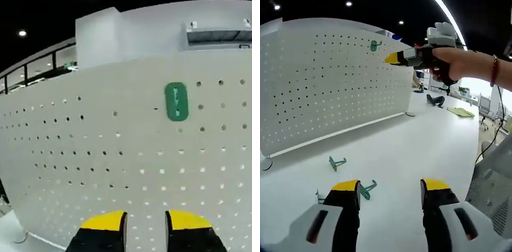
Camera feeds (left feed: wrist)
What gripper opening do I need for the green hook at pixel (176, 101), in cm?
Best guess: 2.5 centimetres.
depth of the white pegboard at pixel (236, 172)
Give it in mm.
That's 200 millimetres.
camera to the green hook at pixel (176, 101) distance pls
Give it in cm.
Close to 20.0 centimetres.
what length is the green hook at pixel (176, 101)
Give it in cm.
It comes to about 4.6 centimetres.
